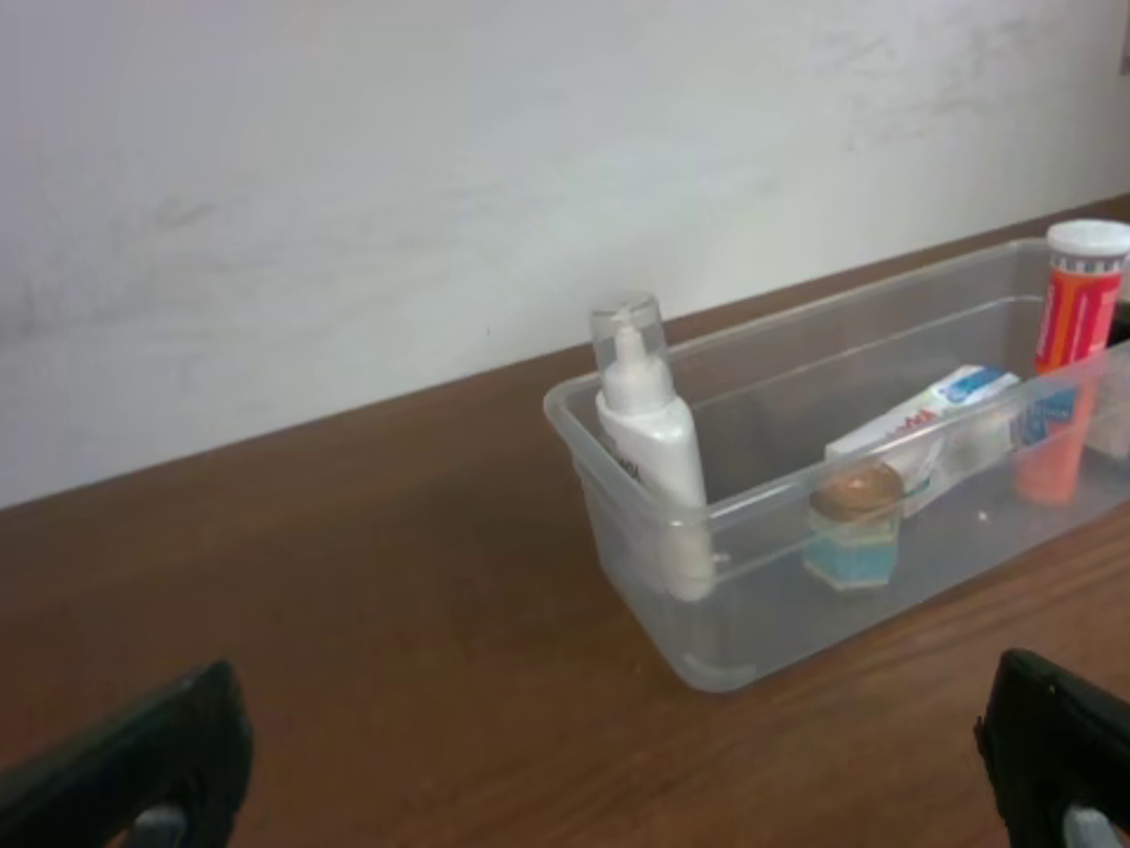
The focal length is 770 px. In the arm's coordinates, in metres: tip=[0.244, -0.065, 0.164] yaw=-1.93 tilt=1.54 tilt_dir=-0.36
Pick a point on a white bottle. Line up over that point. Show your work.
White bottle: pixel (646, 413)
Spot straight below the gripper: below the picture
Offset right in the picture ≈ 0.001 m
Offset up in the picture ≈ 0.216 m
Picture right, in the arm's axes = (cos(yaw), sin(yaw)) = (cos(-1.93), sin(-1.93)) = (-0.352, -0.936)
Picture up, in the arm's axes = (-sin(yaw), cos(yaw)) = (0.936, -0.352)
Move = offset right · picture right + offset up · picture up = 0.001 · (-0.352, -0.936) + 0.216 · (0.936, -0.352) = (0.202, -0.077) m
Target = tip + move = (0.244, -0.065) + (0.202, -0.077) = (0.446, -0.142) m
Distance to move = √(0.202² + (-0.077)²) = 0.216 m
Already lined up (within 0.02 m)? 0.216 ≥ 0.02, so no
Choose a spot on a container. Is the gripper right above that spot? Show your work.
Container: pixel (796, 375)
Spot straight below the gripper: below the picture
Offset right in the picture ≈ 0.080 m
Offset up in the picture ≈ 0.307 m
Picture right, in the arm's axes = (cos(yaw), sin(yaw)) = (cos(-1.93), sin(-1.93)) = (-0.352, -0.936)
Picture up, in the arm's axes = (-sin(yaw), cos(yaw)) = (0.936, -0.352)
Move = offset right · picture right + offset up · picture up = 0.080 · (-0.352, -0.936) + 0.307 · (0.936, -0.352) = (0.259, -0.183) m
Target = tip + move = (0.244, -0.065) + (0.259, -0.183) = (0.503, -0.248) m
Distance to move = √(0.259² + (-0.183)²) = 0.317 m
Lined up (within 0.02 m)? 0.317 ≥ 0.02, so no
